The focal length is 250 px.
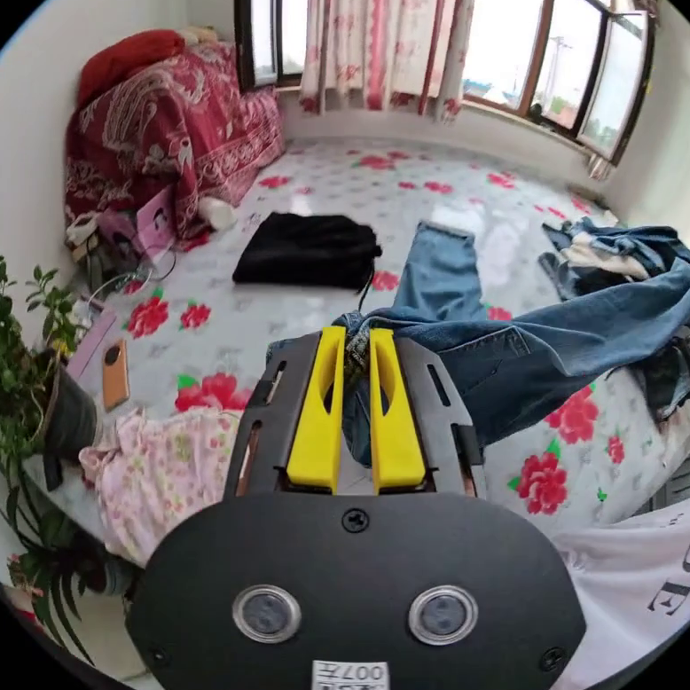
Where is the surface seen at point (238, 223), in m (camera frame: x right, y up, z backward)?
(-0.437, 0.477, -0.883)

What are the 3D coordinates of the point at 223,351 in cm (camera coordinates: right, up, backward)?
(-30.4, -1.9, -58.4)

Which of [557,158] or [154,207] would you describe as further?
[557,158]

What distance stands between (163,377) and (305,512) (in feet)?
2.208

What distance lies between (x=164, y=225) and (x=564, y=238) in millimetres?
1804

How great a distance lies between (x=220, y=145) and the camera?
0.790m

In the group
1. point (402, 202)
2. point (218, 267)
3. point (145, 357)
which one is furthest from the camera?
point (402, 202)

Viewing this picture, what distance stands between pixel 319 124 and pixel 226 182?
982 mm

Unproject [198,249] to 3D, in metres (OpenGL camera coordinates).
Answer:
(-0.556, 0.346, -0.806)

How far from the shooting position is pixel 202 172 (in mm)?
753

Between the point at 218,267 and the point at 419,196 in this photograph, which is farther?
the point at 419,196

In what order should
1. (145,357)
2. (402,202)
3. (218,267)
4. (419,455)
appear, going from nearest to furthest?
(419,455) < (145,357) < (218,267) < (402,202)

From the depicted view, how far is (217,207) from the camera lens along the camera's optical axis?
32.16 inches

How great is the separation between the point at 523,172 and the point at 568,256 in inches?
48.87

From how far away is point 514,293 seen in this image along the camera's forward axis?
26.89 inches

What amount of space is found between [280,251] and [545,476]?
905mm

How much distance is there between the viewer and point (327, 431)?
74 millimetres

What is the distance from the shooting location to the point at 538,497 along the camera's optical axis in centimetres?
38.4

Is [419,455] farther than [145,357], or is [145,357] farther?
[145,357]

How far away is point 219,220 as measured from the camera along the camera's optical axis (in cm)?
84.4

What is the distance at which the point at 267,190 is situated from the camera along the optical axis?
3.392 ft

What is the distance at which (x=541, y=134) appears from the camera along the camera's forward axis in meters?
1.065

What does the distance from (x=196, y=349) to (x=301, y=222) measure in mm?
530
